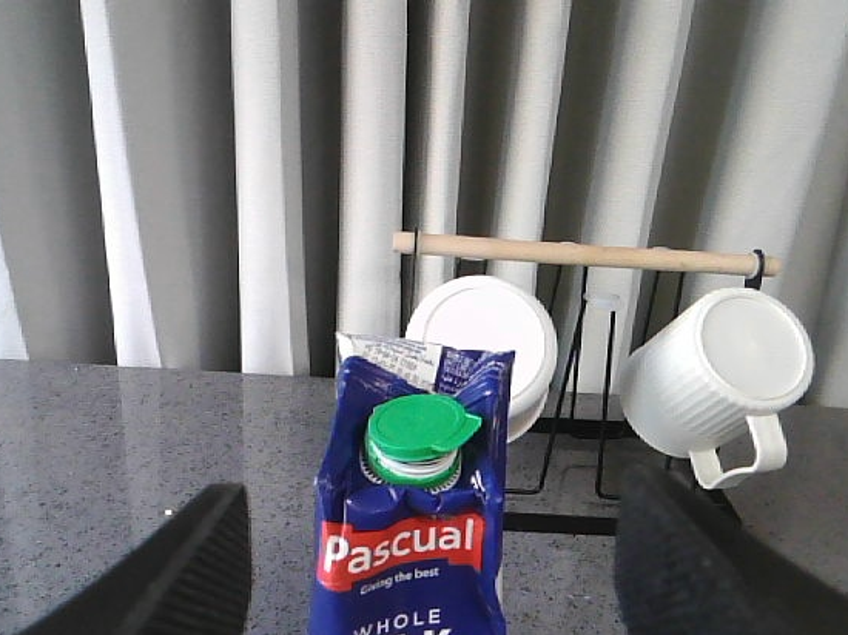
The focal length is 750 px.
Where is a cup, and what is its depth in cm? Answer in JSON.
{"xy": [731, 362], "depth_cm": 42.2}
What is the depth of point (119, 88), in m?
0.56
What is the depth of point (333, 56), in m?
0.59
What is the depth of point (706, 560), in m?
0.09
